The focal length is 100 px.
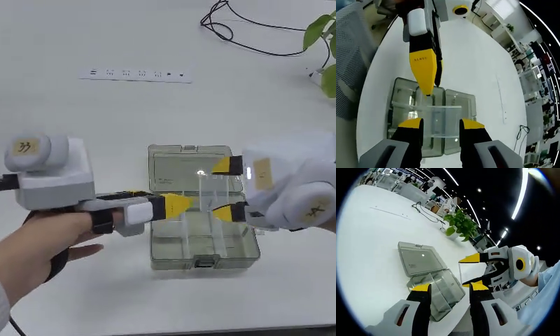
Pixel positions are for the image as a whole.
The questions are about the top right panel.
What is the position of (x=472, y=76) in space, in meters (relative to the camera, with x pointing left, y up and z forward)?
(-0.101, 0.028, 0.389)

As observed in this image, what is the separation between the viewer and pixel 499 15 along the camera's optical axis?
3.44m

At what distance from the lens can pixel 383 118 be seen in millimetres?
173

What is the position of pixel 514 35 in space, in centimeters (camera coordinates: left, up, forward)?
(-382.5, 257.8, 389.5)

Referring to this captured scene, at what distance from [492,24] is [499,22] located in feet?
1.38

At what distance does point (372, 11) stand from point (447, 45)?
1.89 m

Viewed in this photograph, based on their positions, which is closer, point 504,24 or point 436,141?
point 436,141

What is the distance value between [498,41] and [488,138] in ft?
13.97

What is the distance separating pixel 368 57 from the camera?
187mm

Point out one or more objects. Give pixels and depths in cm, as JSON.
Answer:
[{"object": "box", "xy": [401, 101], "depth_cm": 21.2}]

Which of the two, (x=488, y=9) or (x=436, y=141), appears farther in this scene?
(x=488, y=9)

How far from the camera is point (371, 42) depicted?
18.2 centimetres

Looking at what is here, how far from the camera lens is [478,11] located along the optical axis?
3.61m

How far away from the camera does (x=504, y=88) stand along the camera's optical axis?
542 millimetres

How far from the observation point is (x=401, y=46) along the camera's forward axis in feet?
0.85

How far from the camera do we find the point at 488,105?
1.278ft

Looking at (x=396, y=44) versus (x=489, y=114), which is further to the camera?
(x=489, y=114)
